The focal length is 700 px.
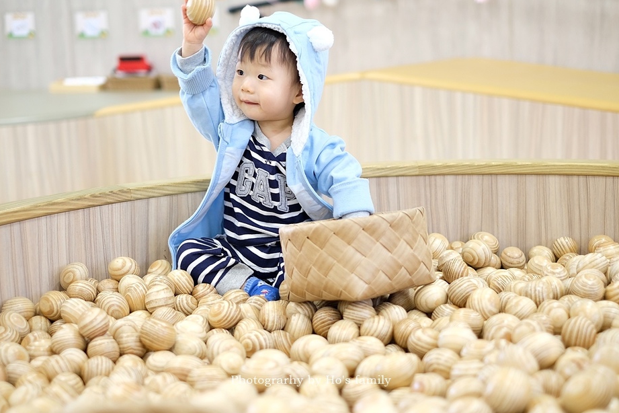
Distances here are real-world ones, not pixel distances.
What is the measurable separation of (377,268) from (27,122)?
131 centimetres

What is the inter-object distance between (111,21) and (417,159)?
157 cm

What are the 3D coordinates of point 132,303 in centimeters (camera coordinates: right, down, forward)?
(-29, 16, 115)

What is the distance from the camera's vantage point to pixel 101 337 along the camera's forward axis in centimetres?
101

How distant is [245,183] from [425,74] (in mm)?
992

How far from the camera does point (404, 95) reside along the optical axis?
81.0 inches

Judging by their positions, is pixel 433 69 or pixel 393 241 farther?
pixel 433 69

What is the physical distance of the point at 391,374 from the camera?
86 centimetres

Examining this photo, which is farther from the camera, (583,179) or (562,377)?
(583,179)

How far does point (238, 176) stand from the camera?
4.34ft

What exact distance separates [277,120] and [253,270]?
0.28 metres

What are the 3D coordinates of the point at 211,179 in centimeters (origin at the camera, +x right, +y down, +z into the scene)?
(-19, -5, 133)

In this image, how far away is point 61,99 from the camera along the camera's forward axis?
245 centimetres

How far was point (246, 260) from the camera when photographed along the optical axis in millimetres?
1307

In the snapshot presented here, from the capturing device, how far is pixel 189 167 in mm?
2208

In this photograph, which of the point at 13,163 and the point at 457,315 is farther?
the point at 13,163

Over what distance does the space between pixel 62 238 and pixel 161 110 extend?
3.43 feet

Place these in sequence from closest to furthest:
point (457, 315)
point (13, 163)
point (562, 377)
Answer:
point (562, 377), point (457, 315), point (13, 163)

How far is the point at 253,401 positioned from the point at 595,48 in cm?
197

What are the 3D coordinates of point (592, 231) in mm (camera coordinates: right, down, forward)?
(558, 48, 1383)

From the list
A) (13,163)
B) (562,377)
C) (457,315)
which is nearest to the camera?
(562,377)

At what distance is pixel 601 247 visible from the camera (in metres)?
1.32

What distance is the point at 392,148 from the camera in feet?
6.97
